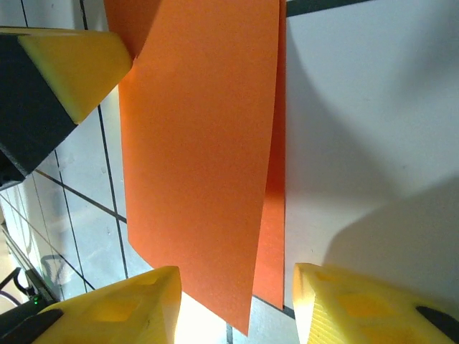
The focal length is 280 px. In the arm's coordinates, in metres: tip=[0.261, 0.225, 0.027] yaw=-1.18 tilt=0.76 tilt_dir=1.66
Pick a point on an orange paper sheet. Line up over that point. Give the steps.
Orange paper sheet: pixel (198, 92)
Spot straight below the gripper: (267, 257)
Offset right in the picture ≈ -0.030 m
Offset up in the picture ≈ 0.060 m
Picture right, in the arm's axes = (cos(yaw), sin(yaw)) = (cos(-1.18), sin(-1.18)) = (0.381, -0.925)
Picture up, in the arm's axes = (-sin(yaw), cos(yaw)) = (0.925, 0.381)
Move = offset right × picture right + offset up × picture up = -0.030 × (0.381, -0.925) + 0.060 × (0.925, 0.381) = (0.044, 0.051) m
Goal = tip + move = (0.261, 0.225) + (0.044, 0.051) = (0.305, 0.276) m
Distance to move = √(0.044² + 0.051²) = 0.067 m
Lined up before moving (within 0.02 m)? 0.067 ≥ 0.02, so no
